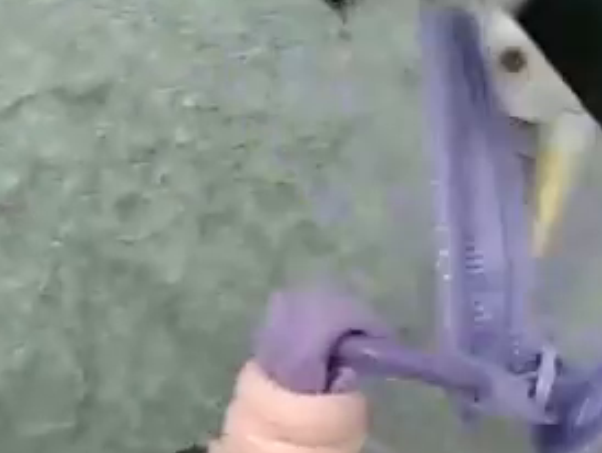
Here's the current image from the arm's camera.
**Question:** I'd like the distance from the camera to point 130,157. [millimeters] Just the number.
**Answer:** 304

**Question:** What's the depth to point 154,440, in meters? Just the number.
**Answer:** 0.270

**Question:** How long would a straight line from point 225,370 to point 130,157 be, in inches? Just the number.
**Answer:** 2.8

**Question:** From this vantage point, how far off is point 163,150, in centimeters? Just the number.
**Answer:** 30.7

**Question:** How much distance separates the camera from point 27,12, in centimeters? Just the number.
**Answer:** 32.3

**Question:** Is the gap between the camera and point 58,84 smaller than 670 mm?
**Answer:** Yes.

